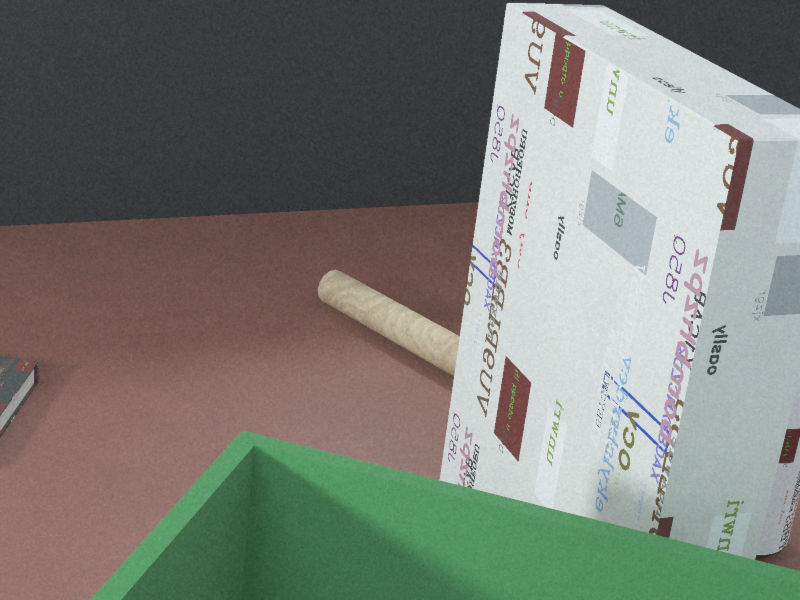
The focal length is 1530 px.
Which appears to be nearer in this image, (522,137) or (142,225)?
(522,137)

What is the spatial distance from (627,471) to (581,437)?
41 millimetres

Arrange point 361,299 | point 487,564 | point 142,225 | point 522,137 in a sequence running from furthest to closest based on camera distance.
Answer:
point 142,225
point 361,299
point 522,137
point 487,564

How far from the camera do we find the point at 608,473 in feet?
2.161

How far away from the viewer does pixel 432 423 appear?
94.7 cm

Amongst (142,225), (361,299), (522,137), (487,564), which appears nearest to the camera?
(487,564)

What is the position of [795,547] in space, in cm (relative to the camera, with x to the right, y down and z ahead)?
(22.2, 13.9, 86.0)

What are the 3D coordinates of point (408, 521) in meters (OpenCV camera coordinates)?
(0.003, 0.079, 0.544)

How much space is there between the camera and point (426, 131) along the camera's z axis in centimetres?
128.1

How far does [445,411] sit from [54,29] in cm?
41.6

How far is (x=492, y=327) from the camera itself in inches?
29.92

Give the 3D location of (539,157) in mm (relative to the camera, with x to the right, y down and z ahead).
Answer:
(64, -65, 704)

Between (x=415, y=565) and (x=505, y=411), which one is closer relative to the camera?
(x=415, y=565)

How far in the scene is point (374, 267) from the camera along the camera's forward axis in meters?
1.168

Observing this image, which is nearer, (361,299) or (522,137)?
(522,137)

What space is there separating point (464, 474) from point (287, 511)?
0.254m

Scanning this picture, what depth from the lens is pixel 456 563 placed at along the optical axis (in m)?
0.545

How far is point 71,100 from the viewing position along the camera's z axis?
1143 mm

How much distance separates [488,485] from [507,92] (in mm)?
197

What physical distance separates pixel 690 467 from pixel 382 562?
0.141 meters

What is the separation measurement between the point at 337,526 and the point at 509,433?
0.209m

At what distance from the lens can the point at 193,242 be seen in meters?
1.173

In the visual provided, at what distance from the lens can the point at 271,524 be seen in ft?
1.844
